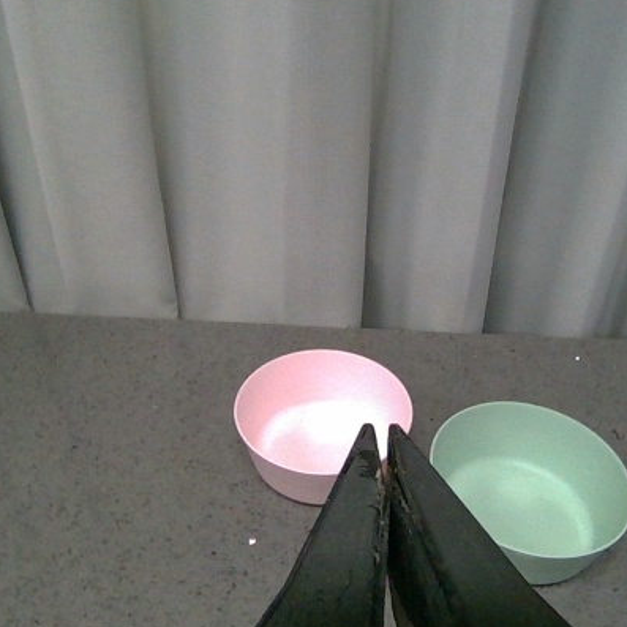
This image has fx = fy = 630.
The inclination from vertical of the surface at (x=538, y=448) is 19°.
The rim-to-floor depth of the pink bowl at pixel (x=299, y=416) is 1.8 in.
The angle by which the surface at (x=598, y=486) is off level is 68°.
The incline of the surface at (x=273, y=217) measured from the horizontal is 87°.
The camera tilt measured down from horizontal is 34°.
